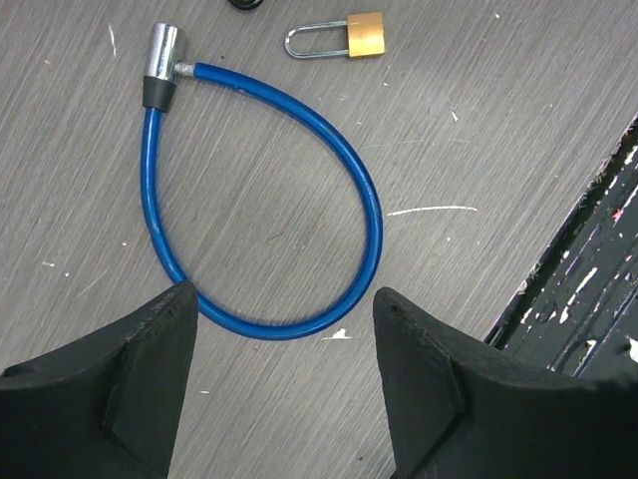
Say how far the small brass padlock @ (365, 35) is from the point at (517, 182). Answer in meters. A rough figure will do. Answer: Approximately 0.16 meters.
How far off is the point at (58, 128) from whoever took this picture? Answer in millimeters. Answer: Approximately 329 millimeters.
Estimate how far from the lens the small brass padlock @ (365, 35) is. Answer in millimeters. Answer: Approximately 316 millimeters.
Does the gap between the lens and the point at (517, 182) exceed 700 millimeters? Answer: No.
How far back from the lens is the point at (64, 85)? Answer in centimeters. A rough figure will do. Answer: Approximately 33 centimeters.
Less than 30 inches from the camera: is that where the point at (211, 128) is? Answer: Yes.
